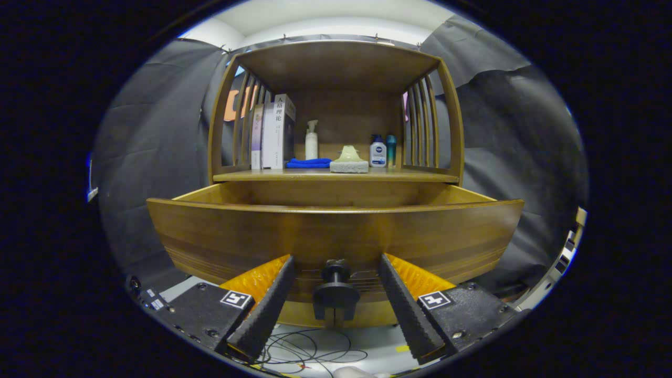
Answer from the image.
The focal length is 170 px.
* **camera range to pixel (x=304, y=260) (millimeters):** 144
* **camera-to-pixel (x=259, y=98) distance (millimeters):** 448
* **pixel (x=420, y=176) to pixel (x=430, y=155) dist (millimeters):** 187
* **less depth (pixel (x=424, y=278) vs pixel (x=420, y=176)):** pixel (x=424, y=278)
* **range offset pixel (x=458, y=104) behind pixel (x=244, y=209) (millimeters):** 121
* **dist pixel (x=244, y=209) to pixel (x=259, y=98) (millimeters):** 539
